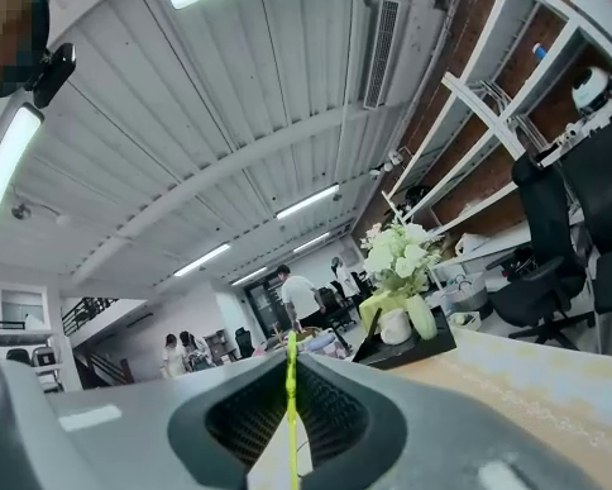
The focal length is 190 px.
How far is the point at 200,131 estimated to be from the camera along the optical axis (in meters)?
1.59

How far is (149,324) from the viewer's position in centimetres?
372.2

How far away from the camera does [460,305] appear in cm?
168.9

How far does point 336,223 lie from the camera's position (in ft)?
17.15

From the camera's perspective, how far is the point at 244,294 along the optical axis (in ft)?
16.45

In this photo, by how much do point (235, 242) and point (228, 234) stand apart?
39.9cm

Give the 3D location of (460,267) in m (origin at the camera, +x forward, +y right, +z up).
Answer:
(2.607, 2.492, -0.324)

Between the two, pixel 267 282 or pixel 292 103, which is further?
pixel 267 282

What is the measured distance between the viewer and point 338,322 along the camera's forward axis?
431.2 cm

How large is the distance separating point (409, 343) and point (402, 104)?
303.0 centimetres

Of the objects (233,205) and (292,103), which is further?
(233,205)

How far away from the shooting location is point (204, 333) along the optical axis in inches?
154.77

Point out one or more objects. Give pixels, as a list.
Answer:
- thin yellow-green stick (292,441)

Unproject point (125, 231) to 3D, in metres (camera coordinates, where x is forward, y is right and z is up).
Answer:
(1.882, -2.308, 0.223)

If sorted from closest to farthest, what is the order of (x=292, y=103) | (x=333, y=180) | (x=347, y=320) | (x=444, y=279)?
(x=292, y=103)
(x=444, y=279)
(x=333, y=180)
(x=347, y=320)

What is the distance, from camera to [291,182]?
10.425 feet

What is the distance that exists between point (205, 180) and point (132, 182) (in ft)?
2.71

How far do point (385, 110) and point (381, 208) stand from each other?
2.16 m
